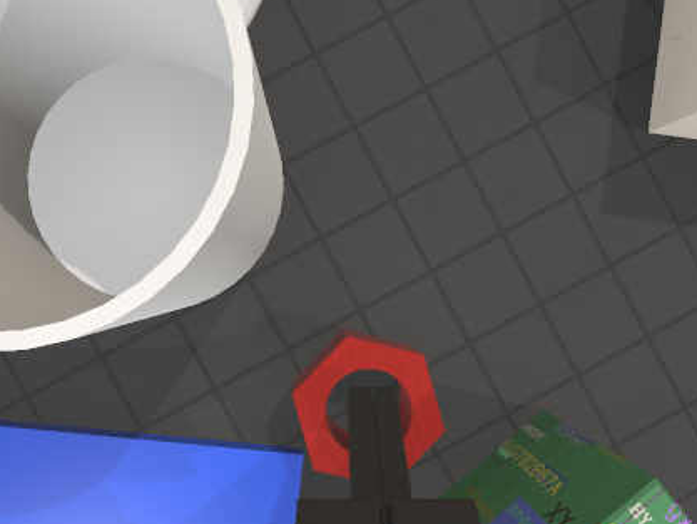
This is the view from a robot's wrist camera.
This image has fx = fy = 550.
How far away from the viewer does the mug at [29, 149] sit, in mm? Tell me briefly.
Maybe 164 millimetres.

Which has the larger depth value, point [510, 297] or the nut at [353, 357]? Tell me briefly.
Point [510, 297], by depth.

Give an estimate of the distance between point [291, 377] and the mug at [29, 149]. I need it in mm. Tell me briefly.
approx 105 millimetres

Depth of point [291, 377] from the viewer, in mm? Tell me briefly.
173 millimetres from the camera.

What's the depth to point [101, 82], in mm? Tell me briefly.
Its depth is about 167 millimetres.

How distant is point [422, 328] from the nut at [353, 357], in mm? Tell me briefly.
approx 32 millimetres

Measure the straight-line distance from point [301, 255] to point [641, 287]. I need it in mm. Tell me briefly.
110 millimetres

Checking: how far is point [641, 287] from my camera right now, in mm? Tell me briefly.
That's 181 millimetres.

